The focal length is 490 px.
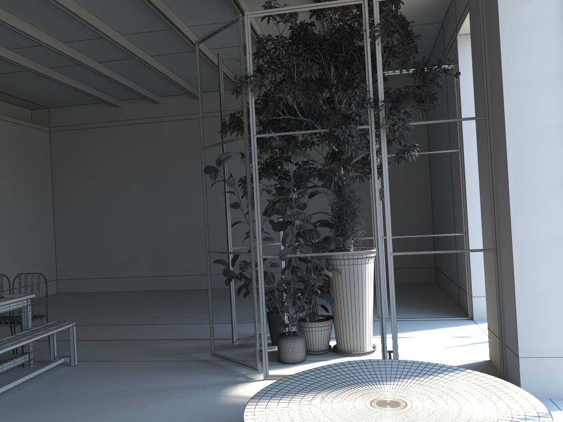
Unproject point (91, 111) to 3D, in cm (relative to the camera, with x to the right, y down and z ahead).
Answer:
(-436, -229, 1119)

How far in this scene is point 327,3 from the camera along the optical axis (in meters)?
4.39

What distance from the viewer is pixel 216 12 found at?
6.64 m

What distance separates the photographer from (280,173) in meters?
5.43

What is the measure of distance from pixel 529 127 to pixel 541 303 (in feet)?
4.43

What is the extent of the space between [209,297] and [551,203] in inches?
130

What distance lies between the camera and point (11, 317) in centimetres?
580

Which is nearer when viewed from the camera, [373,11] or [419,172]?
[373,11]

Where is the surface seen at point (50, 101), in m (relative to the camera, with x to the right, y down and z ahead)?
(-5.11, -2.43, 10.80)

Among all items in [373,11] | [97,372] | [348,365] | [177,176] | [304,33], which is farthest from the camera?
[177,176]

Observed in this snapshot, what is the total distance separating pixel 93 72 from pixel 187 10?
10.8 ft

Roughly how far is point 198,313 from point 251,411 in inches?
207

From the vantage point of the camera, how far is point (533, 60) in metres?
3.74

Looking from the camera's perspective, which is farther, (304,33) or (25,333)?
(304,33)

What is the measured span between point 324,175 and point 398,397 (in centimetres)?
229

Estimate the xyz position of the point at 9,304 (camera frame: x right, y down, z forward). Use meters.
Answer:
(-2.82, 0.97, 5.05)

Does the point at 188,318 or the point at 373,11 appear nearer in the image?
the point at 373,11

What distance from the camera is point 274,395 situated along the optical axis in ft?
10.1

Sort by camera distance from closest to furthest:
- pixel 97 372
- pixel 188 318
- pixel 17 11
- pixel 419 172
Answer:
pixel 97 372, pixel 17 11, pixel 188 318, pixel 419 172

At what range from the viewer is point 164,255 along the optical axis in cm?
1087

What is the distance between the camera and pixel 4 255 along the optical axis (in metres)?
9.76

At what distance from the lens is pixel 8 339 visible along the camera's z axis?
4.59 meters

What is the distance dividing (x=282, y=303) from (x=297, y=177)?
1.49 m
